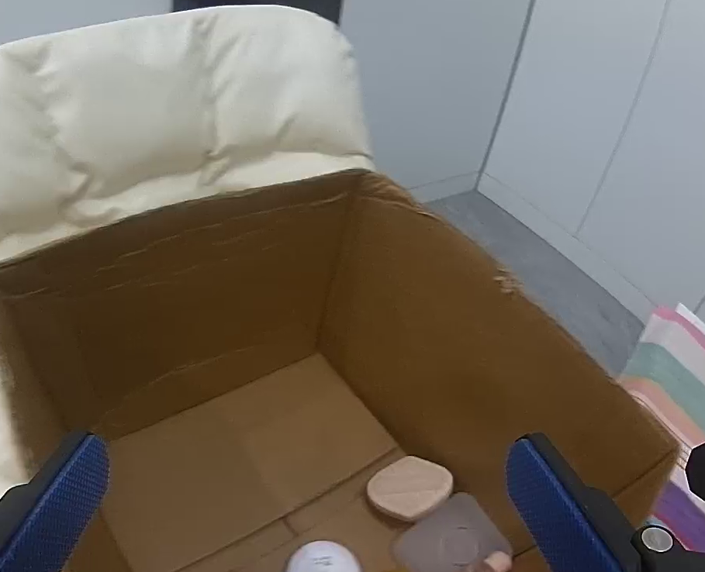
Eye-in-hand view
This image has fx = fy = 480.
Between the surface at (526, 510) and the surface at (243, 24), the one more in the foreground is the surface at (526, 510).
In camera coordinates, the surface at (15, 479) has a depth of 22.1 cm.
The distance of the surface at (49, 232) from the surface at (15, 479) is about 22.9 cm.
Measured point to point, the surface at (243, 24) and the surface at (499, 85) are 120.7 cm apart.
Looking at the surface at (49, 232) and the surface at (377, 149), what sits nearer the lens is the surface at (49, 232).
